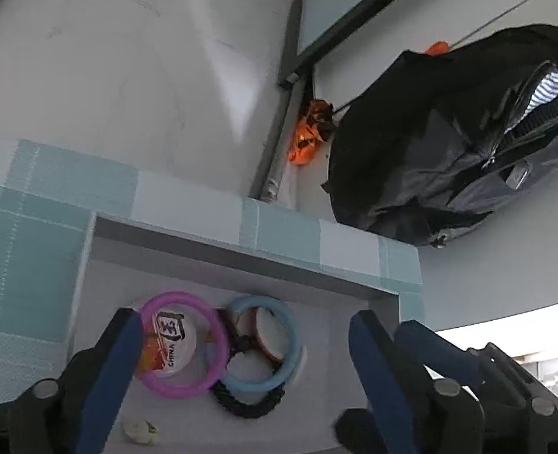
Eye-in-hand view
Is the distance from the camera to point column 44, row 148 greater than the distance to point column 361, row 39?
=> Nope.
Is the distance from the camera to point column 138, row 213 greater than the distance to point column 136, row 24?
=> Nope.
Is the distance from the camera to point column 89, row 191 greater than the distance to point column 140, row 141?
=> Nope.
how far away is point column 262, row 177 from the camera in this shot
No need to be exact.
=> Roughly 32in.
